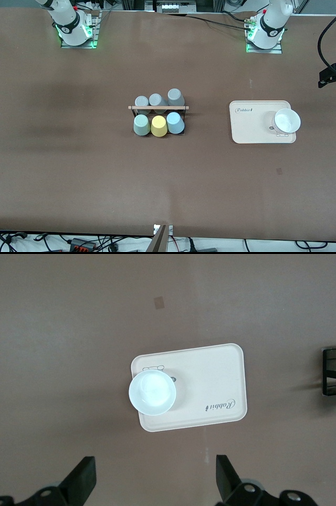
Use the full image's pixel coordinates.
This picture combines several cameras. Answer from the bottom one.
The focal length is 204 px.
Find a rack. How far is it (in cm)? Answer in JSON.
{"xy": [328, 370], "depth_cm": 55.0}
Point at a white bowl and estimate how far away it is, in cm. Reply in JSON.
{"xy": [152, 392], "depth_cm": 55.5}
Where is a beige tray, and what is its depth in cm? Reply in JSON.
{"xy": [210, 375], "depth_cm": 56.5}
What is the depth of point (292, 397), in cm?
57.8
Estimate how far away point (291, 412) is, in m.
0.585
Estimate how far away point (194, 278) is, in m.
0.523
